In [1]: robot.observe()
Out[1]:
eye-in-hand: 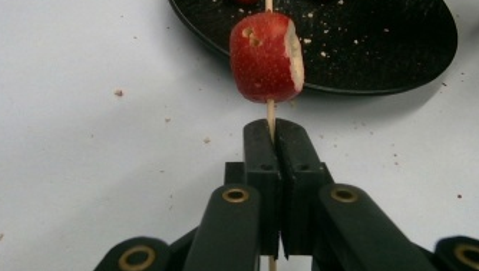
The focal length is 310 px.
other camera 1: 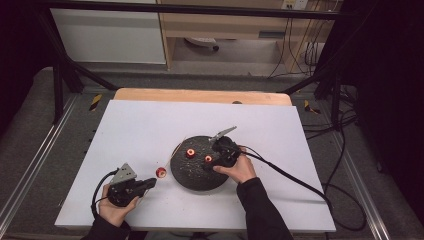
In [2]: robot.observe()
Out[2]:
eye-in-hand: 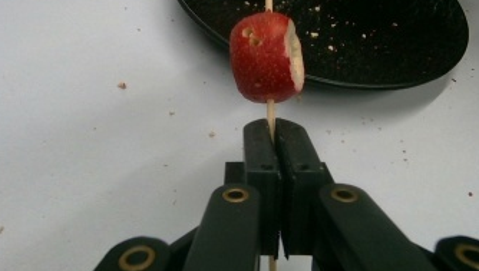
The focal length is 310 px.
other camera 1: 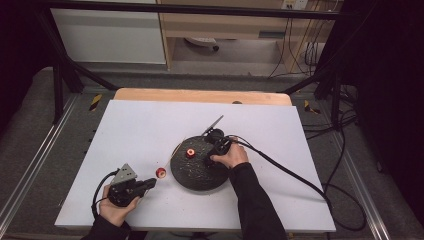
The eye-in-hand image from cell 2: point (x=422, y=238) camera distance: 0.140 m
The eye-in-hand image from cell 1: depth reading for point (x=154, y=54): 0.190 m
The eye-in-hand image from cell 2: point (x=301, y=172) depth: 0.073 m
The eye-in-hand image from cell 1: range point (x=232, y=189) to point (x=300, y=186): 0.017 m
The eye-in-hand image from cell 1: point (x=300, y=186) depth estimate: 0.075 m
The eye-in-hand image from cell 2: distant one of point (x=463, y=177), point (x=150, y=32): point (x=150, y=32)
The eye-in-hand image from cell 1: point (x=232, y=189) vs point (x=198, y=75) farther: point (x=198, y=75)
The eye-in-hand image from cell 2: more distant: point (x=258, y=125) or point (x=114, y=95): point (x=114, y=95)
